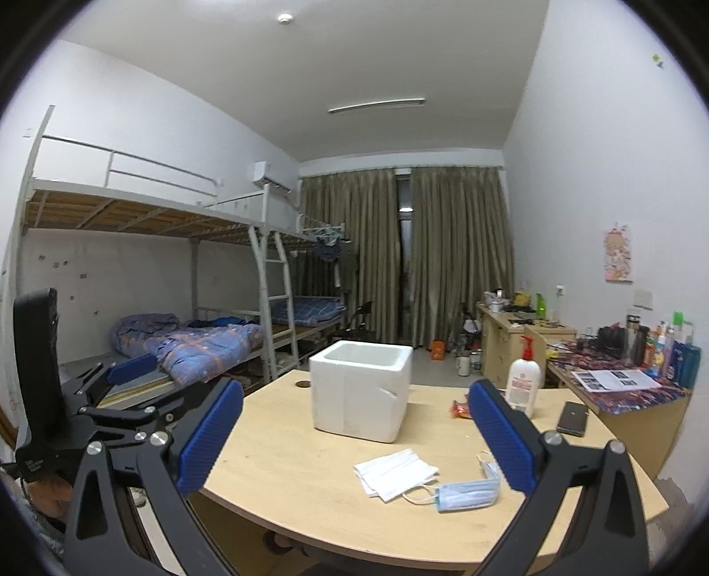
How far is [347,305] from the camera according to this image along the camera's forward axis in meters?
4.182

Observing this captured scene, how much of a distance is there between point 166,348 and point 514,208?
13.323 ft

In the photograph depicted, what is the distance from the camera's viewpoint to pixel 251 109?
2.566 metres

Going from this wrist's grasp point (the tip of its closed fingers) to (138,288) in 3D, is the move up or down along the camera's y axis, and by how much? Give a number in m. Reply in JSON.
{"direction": "up", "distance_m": 0.152}

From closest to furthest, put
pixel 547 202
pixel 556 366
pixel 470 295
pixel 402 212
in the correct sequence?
pixel 556 366 → pixel 547 202 → pixel 470 295 → pixel 402 212

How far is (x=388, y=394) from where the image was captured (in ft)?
1.532

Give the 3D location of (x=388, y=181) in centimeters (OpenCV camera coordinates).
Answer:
(51.3, -183.4, 386.3)

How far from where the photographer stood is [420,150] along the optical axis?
3.717 m

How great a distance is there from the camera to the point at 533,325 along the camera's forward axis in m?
1.728

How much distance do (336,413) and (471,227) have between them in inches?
145.56

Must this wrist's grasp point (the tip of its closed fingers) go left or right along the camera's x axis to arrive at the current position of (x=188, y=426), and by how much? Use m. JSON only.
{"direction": "left", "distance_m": 0.057}

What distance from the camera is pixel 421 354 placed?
3603 mm

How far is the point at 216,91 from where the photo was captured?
2.057 meters

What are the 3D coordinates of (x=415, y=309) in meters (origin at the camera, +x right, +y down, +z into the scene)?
(0.867, 0.105, 3.841)

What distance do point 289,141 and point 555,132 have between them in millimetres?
3547

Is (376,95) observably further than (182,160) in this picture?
Yes

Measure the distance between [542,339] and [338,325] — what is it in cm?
333.9

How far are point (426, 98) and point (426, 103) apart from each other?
0.348 ft

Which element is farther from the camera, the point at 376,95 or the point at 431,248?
the point at 431,248

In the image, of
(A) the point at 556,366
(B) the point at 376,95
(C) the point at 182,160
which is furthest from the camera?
(B) the point at 376,95

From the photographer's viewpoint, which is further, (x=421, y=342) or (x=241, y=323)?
(x=421, y=342)

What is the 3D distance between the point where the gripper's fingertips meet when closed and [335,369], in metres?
0.379

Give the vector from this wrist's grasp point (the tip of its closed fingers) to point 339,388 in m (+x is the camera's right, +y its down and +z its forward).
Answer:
(-0.031, 0.128, 0.367)

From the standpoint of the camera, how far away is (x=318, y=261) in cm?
429.0

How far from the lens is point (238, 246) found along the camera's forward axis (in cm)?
314.3

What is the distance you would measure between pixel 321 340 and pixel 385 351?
3.058 m

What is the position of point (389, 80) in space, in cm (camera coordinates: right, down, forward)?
(36.7, -233.2, 215.0)
